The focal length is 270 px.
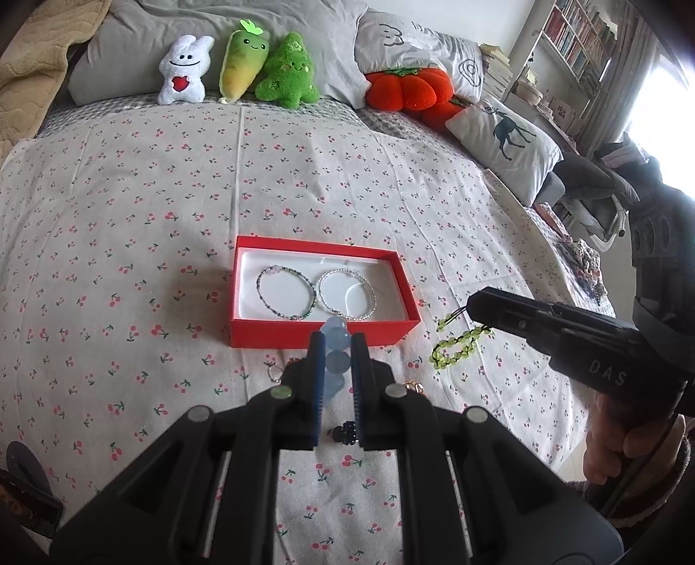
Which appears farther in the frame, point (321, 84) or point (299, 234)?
point (321, 84)

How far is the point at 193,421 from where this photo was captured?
6.1 cm

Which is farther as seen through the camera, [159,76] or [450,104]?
[450,104]

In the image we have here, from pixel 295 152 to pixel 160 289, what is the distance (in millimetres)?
303

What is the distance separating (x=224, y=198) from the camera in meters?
0.325

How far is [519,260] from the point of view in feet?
1.595

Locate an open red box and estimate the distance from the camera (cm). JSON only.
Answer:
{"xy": [261, 335], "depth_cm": 21.8}

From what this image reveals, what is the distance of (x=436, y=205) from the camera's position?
1.656ft

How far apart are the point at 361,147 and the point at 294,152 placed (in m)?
0.145

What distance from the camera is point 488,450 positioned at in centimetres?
5.0

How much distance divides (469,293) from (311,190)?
0.291 m

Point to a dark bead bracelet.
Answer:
[261,294]

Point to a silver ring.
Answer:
[275,373]

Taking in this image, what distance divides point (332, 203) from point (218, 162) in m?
0.189

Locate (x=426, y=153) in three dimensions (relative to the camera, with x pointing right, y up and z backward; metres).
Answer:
(0.216, 0.286, -0.566)

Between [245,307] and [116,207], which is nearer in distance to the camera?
[245,307]

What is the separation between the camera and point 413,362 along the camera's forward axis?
0.920ft

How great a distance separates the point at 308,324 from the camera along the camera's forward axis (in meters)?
0.212

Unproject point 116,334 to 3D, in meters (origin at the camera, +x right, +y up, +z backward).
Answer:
(-0.206, -0.057, -0.184)

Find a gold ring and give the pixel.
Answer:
(415, 386)

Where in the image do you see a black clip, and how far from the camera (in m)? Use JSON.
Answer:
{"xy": [345, 435], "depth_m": 0.201}

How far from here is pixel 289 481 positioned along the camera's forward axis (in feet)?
0.554

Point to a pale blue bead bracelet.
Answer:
[337, 363]
